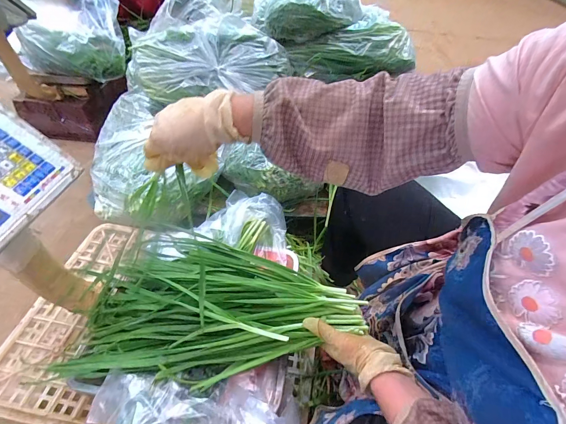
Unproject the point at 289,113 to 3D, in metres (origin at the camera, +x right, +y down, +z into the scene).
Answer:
(0.007, -0.100, 0.293)

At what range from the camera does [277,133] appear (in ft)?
0.95

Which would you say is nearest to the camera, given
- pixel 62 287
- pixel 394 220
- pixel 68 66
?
pixel 62 287

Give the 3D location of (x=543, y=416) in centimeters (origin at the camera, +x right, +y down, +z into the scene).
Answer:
(16.4, 12.9, 18.1)

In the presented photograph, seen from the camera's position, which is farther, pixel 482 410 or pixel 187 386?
pixel 187 386

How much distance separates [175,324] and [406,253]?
396 mm

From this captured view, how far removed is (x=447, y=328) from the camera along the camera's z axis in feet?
0.94

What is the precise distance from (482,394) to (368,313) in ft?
0.95

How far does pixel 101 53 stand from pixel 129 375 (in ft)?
3.68

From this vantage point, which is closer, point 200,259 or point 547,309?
point 547,309

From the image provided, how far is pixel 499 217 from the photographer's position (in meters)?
0.24

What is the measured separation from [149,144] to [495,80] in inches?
13.28

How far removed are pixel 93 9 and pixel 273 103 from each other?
1.21 meters

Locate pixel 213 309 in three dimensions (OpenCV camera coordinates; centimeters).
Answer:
(-10.7, 15.1, 45.5)

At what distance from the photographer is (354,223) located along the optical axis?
0.98 meters

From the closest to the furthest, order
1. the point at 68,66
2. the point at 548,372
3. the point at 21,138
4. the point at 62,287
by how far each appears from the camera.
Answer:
the point at 548,372
the point at 21,138
the point at 62,287
the point at 68,66

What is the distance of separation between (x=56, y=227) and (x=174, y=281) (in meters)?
0.85

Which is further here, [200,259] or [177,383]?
[200,259]

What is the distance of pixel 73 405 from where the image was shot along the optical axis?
1.671 ft

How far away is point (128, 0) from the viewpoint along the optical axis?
144.7 cm

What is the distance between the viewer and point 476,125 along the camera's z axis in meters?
0.24

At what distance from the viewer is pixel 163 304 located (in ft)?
1.54

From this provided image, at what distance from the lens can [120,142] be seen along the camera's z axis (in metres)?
0.82
